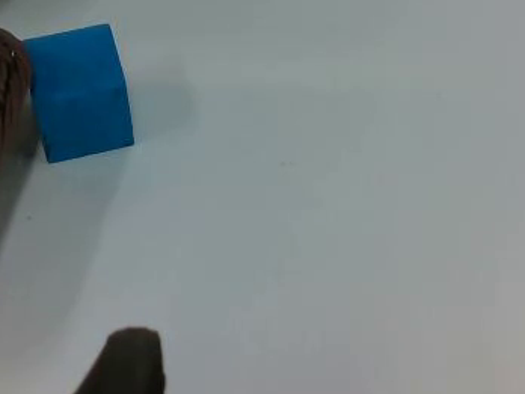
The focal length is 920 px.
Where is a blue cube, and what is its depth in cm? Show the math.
Pixel: (80, 94)
Edge pixels: (67, 32), (91, 155)
Span in pixels = √((91 - 67)² + (155 - 32)²) = 125 px
Physical span ≈ 6.8 cm
Depth = focal length · physical span / span in pixels = 920 · 6.8 / 125 = 50.0 cm
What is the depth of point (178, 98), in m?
0.53
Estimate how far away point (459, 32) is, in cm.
55.5
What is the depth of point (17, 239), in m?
0.47
